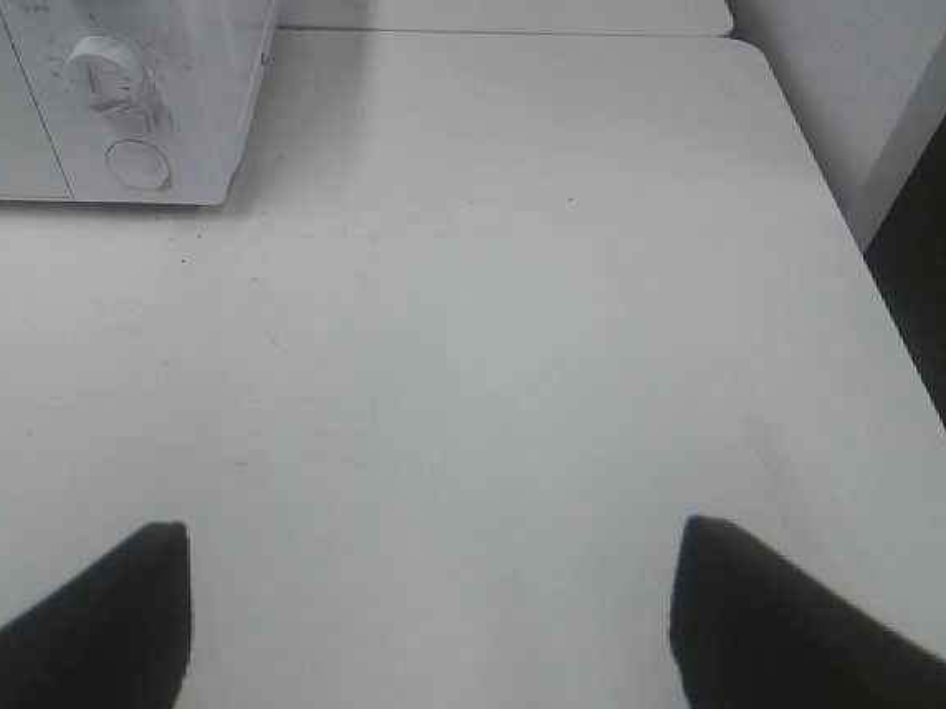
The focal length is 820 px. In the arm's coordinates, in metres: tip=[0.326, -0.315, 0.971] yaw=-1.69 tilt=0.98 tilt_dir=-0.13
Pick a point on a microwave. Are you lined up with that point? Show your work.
Microwave: at (85, 99)
Going straight down, the gripper lands: below the image
Offset right in the image ≈ -0.176 m
Offset up in the image ≈ 0.325 m
Image right, in the arm's axes = (cos(yaw), sin(yaw)) = (cos(-1.69), sin(-1.69)) = (-0.119, -0.993)
Image up, in the arm's axes = (-sin(yaw), cos(yaw)) = (0.993, -0.119)
Move = offset right * image right + offset up * image up = -0.176 * (-0.119, -0.993) + 0.325 * (0.993, -0.119) = (0.344, 0.136) m
Goal = tip + move = (0.326, -0.315) + (0.344, 0.136) = (0.670, -0.179) m
Length of the move = sqrt(0.344^2 + 0.136^2) = 0.370 m
Lined up (within 0.02 m)? 0.370 >= 0.02, so no
